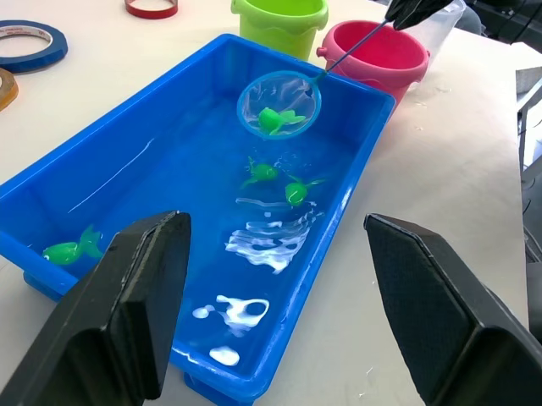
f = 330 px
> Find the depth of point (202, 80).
31.5 centimeters
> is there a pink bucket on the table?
yes, there is
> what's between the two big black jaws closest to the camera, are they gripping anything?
no, those jaws are open and aren't gripping anything.
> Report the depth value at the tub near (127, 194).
26.2 centimeters
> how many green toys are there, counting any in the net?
four
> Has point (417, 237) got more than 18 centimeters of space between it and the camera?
no
